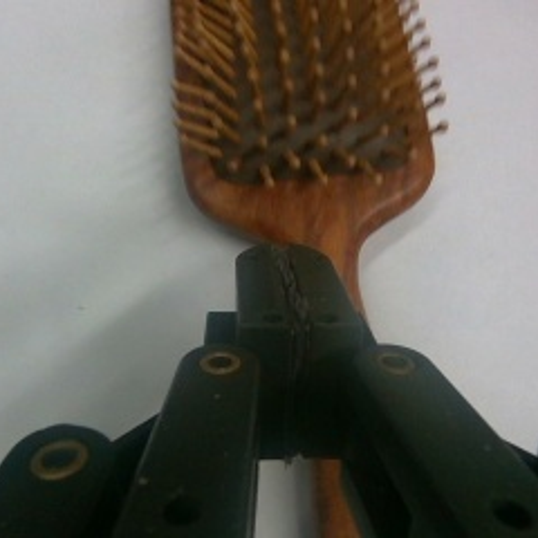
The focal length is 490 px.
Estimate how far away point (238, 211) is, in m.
0.153
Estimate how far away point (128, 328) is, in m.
0.155
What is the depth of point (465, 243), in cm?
16.6
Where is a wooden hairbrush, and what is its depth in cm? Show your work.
Pixel: (303, 101)
Edge pixels: (182, 155), (431, 155)
Apparent span = 431 - 182 = 249 px
Real span ≈ 8.0 cm
Depth = focal length * real span / apparent span = 490 * 8.0 / 249 = 15.7 cm
